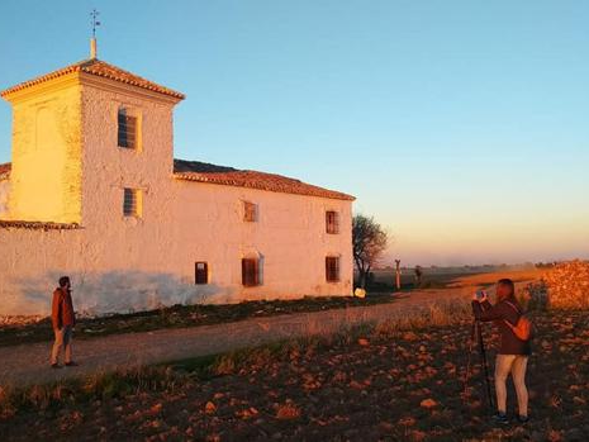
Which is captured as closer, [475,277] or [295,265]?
[295,265]

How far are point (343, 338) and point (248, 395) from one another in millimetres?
5168

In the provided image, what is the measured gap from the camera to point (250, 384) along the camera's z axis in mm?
9307

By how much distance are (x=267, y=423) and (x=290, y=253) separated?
19556 millimetres

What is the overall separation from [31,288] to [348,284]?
15697mm

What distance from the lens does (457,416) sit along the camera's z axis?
7.22 meters

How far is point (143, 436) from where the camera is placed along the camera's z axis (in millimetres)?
6755

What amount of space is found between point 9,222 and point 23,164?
4575 mm

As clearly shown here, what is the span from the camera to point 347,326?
51.0 ft

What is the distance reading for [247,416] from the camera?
7451mm

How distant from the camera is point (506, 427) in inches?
266

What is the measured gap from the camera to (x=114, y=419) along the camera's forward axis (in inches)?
295

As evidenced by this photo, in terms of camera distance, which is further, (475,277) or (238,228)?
(475,277)

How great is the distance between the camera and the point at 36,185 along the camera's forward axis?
21.0 meters

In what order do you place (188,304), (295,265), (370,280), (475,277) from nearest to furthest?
(188,304)
(295,265)
(370,280)
(475,277)

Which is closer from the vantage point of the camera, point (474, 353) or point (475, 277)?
point (474, 353)

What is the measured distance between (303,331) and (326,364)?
12.1 ft

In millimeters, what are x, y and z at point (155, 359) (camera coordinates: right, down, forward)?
(-2580, 2557, 11641)

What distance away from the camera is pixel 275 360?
1133 cm

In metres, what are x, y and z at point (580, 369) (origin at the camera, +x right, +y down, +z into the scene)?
(4.50, 2.33, 9.86)

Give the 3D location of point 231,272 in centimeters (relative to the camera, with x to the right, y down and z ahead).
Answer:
(-241, 198, 2396)

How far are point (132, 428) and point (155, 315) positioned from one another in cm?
1284

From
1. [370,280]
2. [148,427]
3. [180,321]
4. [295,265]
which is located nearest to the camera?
[148,427]
